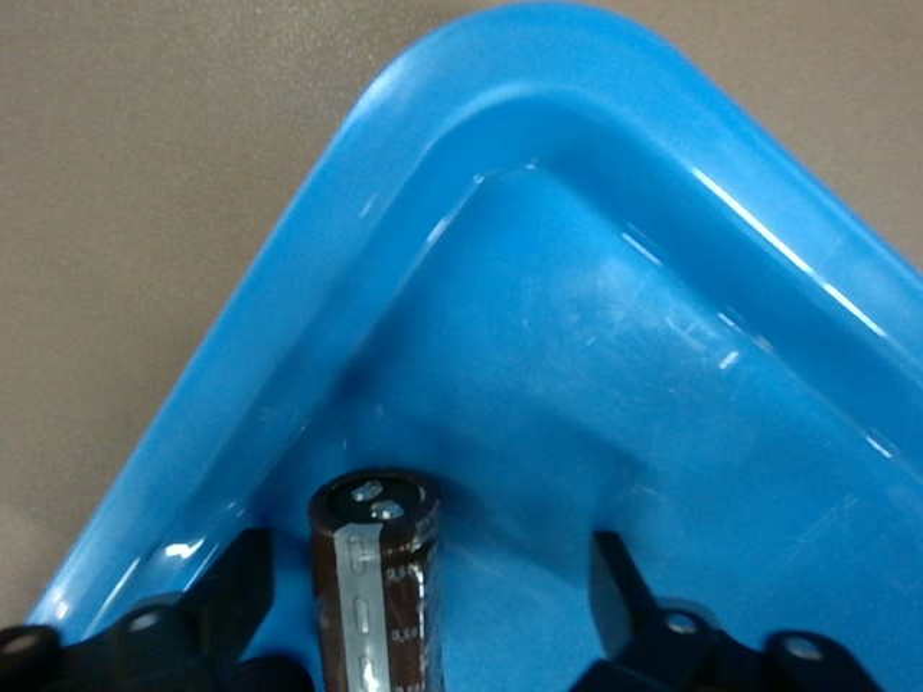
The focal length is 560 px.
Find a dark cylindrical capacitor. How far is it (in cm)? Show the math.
Location: (372, 518)
Edges: (314, 581), (435, 579)
Size in the image = sqrt((435 - 314)**2 + (581 - 579)**2) = 121 px
True size ~ 2.6 cm
Depth = focal length * true size / size in the image = 560 * 2.6 / 121 = 12.0 cm
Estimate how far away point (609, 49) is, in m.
0.08
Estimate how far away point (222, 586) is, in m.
0.12
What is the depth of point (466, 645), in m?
0.15
